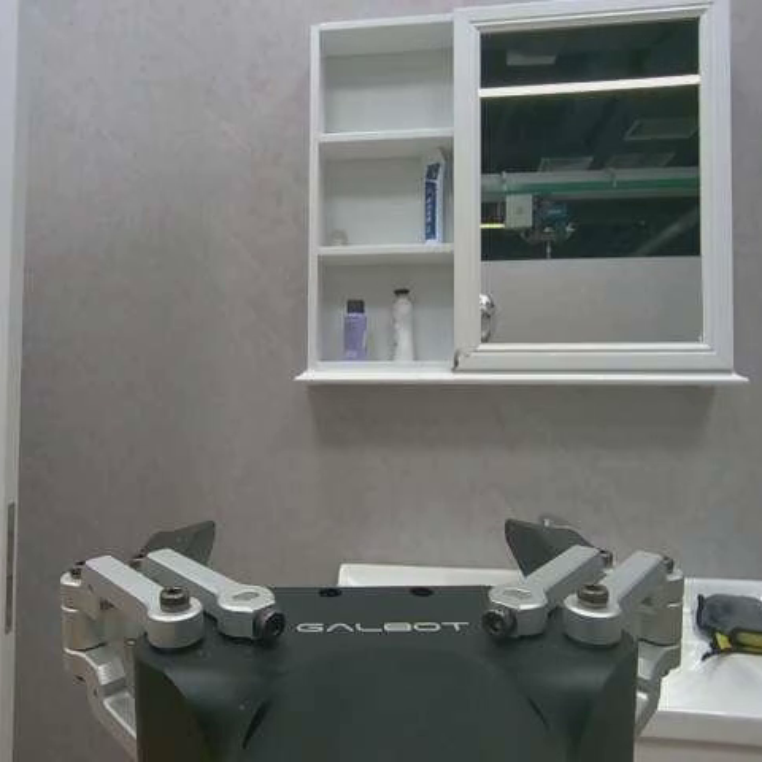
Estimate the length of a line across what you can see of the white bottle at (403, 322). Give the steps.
Physical size ≈ 13.7 cm
Endpoints: (403, 289), (403, 361)
Size in the image = 361 - 289 = 72 px
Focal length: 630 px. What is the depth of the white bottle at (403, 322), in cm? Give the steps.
Distance = focal length × physical size / size in the image = 630 × 13.7 / 72 = 119.9 cm
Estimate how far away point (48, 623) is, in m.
1.295
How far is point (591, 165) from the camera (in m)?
1.114
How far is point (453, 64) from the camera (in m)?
1.196
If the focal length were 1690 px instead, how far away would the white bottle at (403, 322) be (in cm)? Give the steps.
Distance = focal length × physical size / size in the image = 1690 × 13.7 / 72 = 321.6 cm
